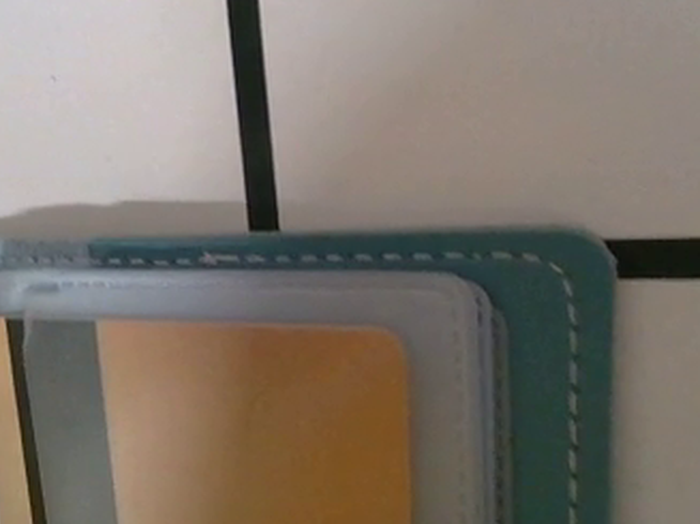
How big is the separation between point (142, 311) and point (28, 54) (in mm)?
36

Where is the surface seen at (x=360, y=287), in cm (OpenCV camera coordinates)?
(0.1, 0.3, 8.8)

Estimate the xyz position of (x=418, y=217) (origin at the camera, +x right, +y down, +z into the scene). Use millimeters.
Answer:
(7, -5, 90)

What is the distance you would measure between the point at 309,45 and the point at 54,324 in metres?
0.04

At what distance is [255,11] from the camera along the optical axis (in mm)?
91

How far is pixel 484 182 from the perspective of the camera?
8.7 cm

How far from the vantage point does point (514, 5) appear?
8.3cm

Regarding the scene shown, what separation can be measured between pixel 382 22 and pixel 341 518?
5.3cm

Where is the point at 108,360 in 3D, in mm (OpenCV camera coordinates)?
(-29, 12, 98)

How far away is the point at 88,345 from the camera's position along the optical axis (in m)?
0.10

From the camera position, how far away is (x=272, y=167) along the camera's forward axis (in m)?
0.09

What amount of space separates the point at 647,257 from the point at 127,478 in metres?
0.06

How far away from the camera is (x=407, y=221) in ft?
0.29

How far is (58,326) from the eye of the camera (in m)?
0.10

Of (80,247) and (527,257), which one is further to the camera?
(80,247)

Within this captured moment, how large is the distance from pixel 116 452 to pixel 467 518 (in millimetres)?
42

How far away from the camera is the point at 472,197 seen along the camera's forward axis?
3.44 inches

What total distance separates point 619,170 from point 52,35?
0.07 m

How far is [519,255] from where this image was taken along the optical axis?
0.275ft
